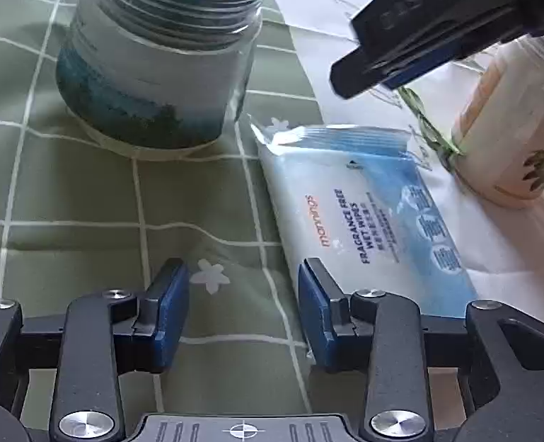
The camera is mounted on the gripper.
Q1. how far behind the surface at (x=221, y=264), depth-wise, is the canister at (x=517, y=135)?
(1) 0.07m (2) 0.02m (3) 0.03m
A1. 1

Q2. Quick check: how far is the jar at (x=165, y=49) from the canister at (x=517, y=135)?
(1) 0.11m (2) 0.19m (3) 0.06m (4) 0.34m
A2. 2

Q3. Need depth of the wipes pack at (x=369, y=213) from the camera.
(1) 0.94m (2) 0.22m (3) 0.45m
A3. 2

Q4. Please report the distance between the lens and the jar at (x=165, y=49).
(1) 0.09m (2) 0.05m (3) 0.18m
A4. 3

